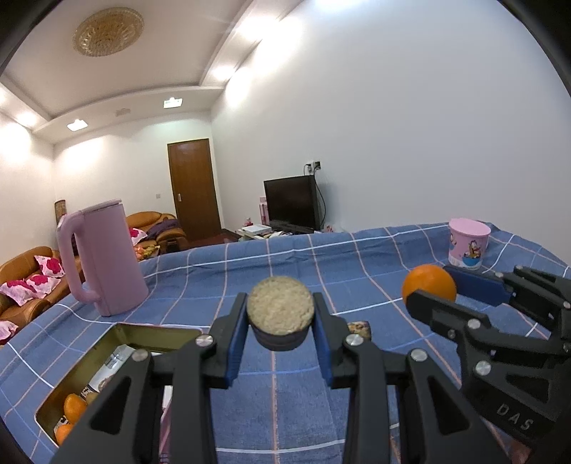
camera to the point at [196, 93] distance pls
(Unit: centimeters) 297 centimeters
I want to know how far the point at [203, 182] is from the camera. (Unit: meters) 4.15 meters
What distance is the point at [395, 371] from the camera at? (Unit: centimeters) 6 centimeters
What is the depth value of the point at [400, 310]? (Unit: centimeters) 26 centimeters
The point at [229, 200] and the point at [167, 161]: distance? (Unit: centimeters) 154 centimeters
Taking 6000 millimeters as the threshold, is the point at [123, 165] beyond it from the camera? no
